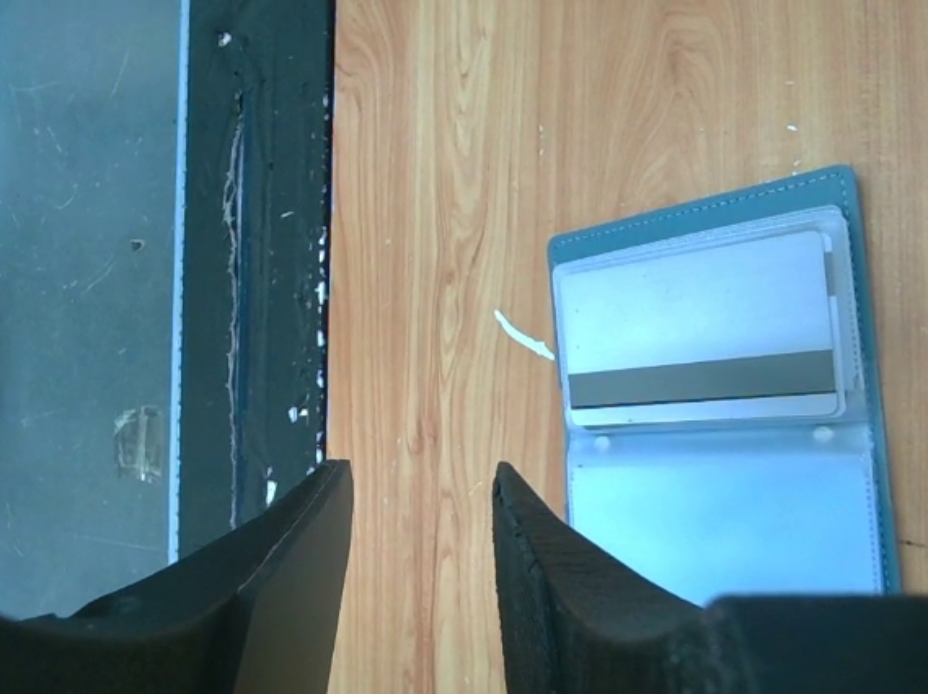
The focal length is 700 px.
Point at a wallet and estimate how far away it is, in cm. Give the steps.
Location: (716, 346)
Opposite edges: (564, 409), (877, 378)
Size in pixels = √((877 - 564)² + (409 - 378)²) = 315 px
Physical size ≈ 9.7 cm
Distance from the camera = focal length × physical size / size in pixels = 700 × 9.7 / 315 = 21.6 cm
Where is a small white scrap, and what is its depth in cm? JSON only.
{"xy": [524, 341], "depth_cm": 28.0}
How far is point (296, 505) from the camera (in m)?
0.12
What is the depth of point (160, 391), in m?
0.43
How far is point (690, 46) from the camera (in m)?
0.24
